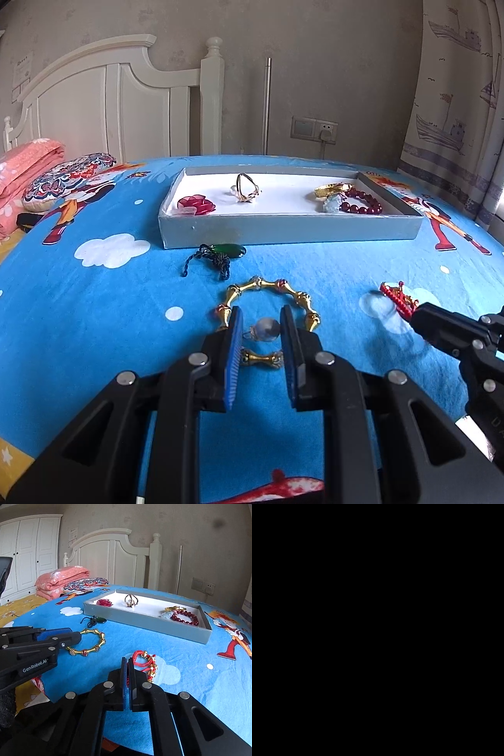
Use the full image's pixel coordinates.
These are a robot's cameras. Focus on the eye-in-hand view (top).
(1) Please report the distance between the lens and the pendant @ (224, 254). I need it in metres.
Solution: 0.202 m
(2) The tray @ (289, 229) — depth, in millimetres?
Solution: 219 mm
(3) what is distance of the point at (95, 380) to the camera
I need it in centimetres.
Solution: 10.3 cm
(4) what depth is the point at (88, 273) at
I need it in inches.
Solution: 7.1 in
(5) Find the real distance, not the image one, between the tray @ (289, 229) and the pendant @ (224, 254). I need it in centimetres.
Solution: 6.5 cm
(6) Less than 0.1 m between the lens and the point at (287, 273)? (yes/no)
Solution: No
